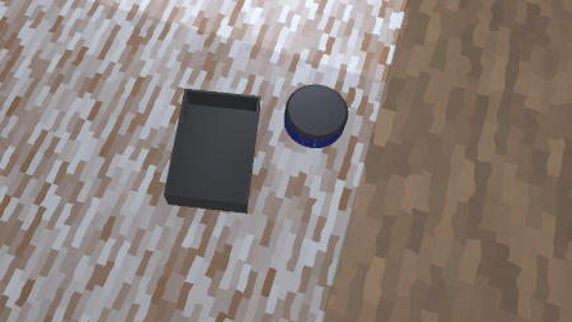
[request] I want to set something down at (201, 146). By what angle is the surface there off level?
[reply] approximately 0 deg
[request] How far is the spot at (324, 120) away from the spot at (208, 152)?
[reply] approximately 16.2 cm
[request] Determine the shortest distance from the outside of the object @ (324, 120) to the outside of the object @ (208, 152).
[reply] approximately 3.5 cm
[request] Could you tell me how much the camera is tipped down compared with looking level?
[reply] approximately 65 deg
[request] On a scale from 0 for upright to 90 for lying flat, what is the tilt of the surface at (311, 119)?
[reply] approximately 90 deg
